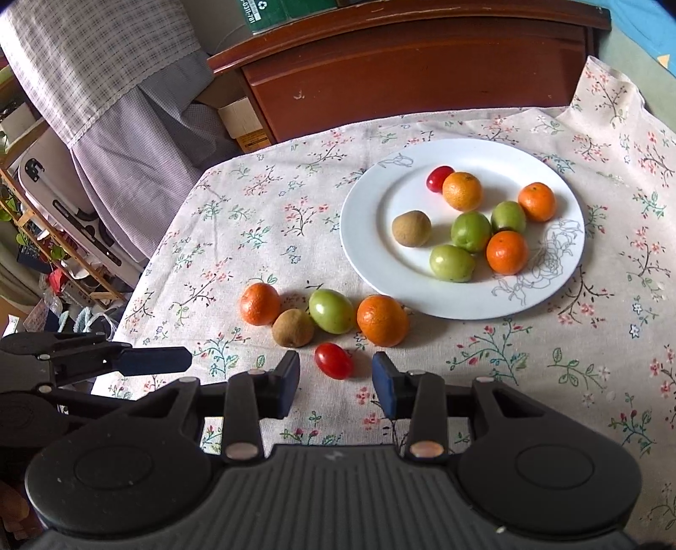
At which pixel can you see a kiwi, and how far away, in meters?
(293, 328), 0.207 meters

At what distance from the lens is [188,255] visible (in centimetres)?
33.1

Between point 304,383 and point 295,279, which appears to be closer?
point 304,383

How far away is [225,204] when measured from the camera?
372 millimetres

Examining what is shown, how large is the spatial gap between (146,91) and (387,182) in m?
0.483

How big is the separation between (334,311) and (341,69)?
0.288 m

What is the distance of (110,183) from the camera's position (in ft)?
1.667

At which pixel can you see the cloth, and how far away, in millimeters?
[261, 211], 336 millimeters

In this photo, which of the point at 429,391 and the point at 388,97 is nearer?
the point at 429,391

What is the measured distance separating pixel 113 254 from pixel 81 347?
2.458 ft

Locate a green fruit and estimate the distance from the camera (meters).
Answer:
[331,310], 0.203 meters

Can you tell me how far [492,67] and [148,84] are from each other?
0.551m

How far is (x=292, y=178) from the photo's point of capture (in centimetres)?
35.4

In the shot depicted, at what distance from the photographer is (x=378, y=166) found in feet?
0.951

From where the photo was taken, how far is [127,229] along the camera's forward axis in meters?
0.571

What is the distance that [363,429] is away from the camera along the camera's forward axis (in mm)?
170

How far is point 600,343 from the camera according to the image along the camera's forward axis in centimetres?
14.3

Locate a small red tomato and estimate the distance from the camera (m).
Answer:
(333, 361), 0.183 m

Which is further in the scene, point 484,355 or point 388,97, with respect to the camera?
point 388,97

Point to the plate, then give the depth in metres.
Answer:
[363, 236], 0.245 metres

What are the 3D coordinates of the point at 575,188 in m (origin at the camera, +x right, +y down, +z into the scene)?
(0.221, -0.088, 0.215)

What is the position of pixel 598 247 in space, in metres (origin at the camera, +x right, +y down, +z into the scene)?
(0.205, -0.028, 0.179)
